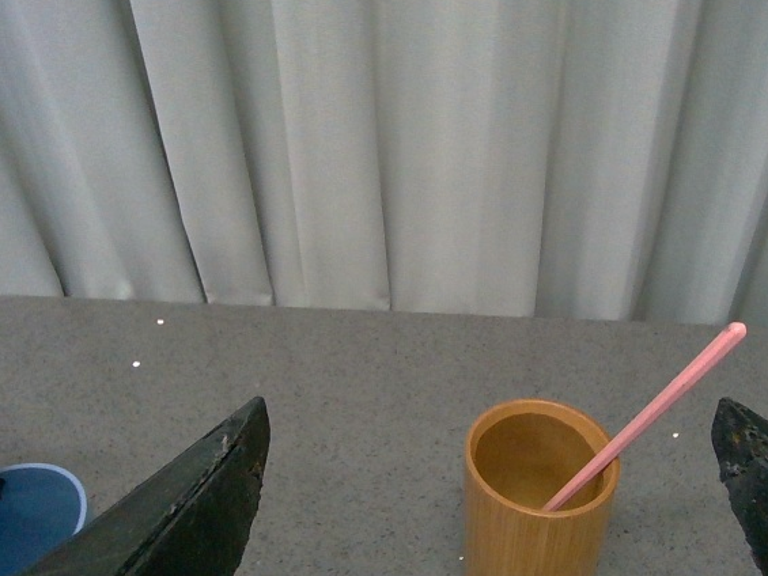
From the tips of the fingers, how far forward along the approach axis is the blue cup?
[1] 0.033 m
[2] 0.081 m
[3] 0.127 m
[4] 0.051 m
3

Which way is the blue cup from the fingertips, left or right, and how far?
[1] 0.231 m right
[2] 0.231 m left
2

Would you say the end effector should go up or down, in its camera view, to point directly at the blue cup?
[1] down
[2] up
1

